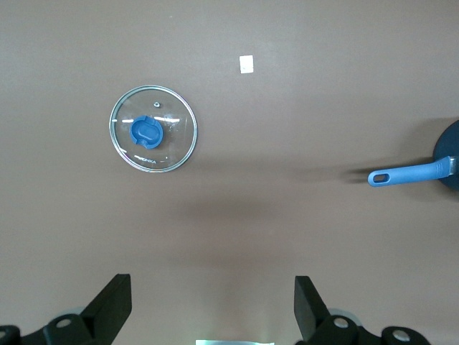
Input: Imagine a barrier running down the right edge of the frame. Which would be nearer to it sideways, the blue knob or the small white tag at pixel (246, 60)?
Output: the small white tag
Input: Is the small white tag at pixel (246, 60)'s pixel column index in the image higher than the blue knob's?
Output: yes
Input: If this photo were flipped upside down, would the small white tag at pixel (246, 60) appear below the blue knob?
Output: yes
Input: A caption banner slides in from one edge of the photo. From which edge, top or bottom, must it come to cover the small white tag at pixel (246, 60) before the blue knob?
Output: top
